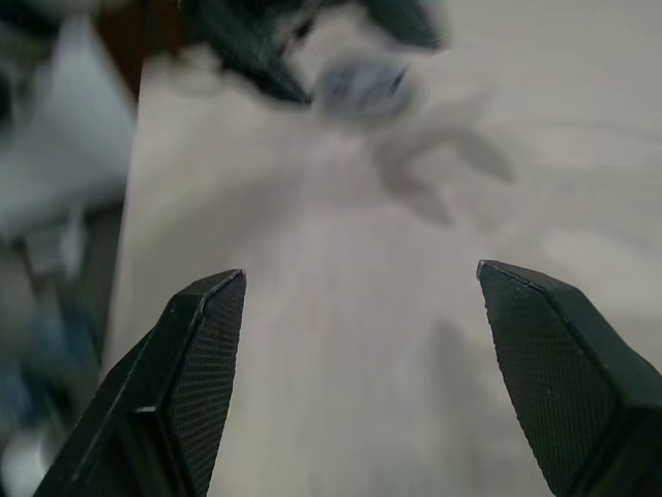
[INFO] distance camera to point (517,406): 8.3 cm.
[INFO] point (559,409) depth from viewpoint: 6.9 cm.
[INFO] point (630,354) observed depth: 6.3 cm.
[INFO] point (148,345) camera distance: 6.8 cm.
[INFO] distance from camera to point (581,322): 6.8 cm.
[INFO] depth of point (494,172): 31.9 cm.
